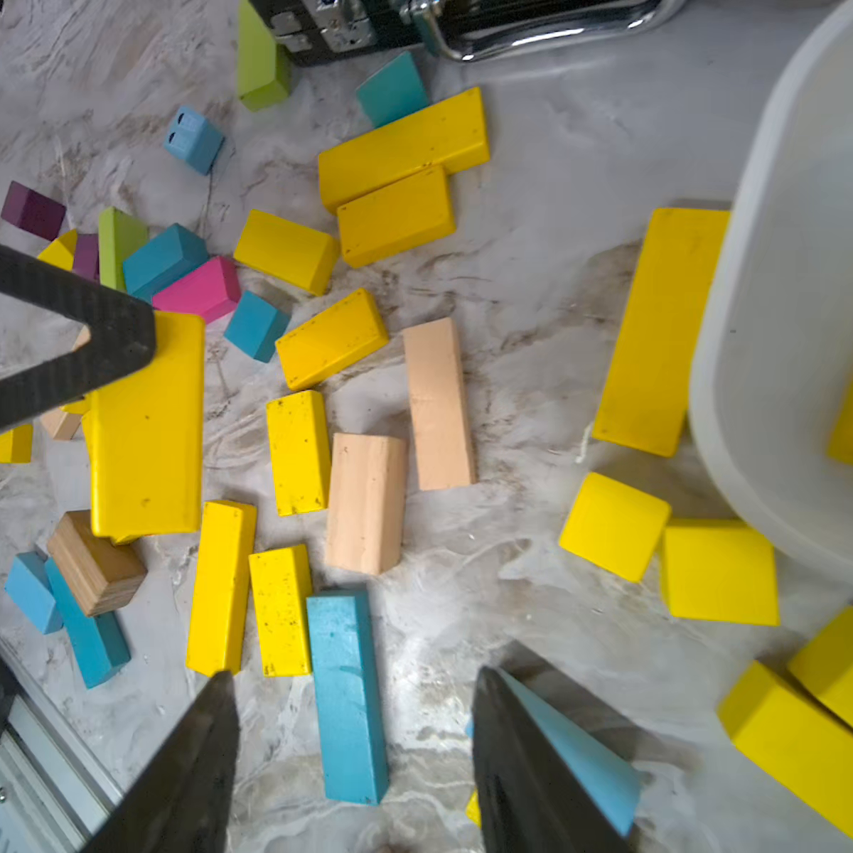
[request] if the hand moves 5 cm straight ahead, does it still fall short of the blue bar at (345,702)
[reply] Yep.
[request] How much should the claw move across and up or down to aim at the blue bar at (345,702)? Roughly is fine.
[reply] Just 1 cm left and 13 cm down.
